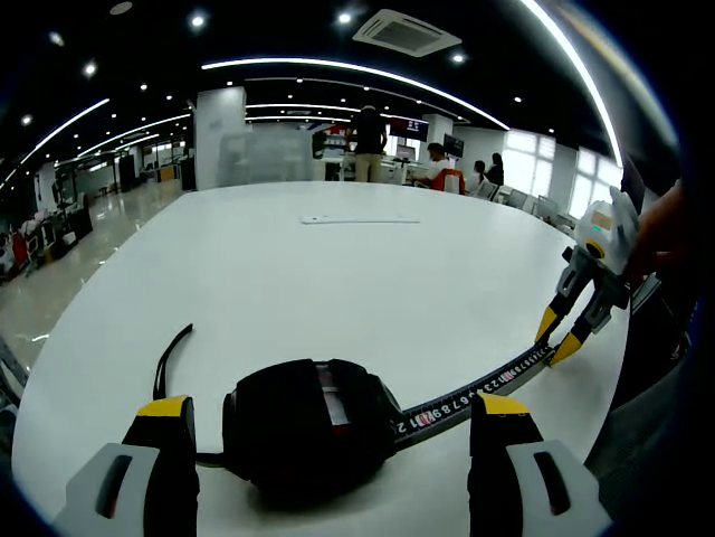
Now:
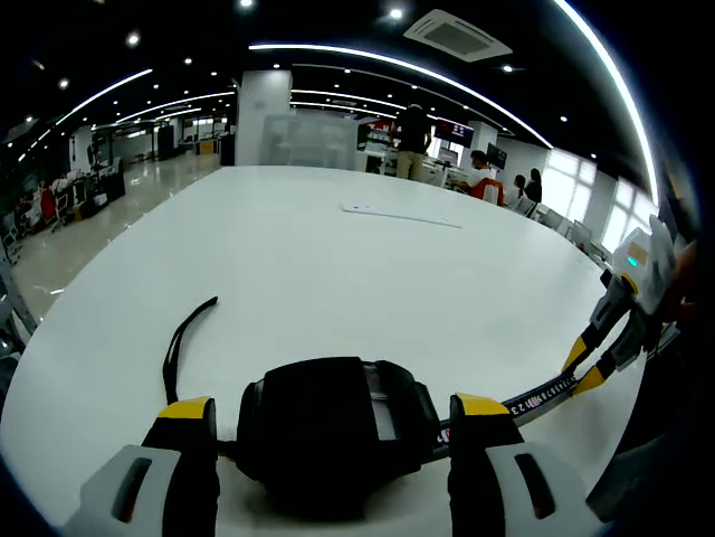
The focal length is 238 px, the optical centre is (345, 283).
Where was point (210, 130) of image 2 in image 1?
[169, 155]
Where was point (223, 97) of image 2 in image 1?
[180, 121]
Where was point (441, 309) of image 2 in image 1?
[407, 304]
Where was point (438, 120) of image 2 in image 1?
[392, 118]
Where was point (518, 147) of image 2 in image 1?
[475, 133]
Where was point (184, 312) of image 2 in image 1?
[164, 342]
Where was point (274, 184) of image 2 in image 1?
[235, 204]
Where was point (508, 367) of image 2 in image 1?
[482, 349]
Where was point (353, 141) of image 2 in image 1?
[309, 151]
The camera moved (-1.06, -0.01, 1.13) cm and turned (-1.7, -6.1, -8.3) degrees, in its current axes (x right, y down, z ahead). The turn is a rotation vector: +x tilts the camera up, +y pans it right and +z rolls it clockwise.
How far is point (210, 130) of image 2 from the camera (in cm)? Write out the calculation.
In image 1: (169, 155)
Lens distortion: too large to triangulate
Depth by eye ≈ 436.1 cm
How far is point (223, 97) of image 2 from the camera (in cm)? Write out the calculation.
In image 1: (180, 121)
Lens distortion: too large to triangulate
Depth by eye ≈ 403.3 cm
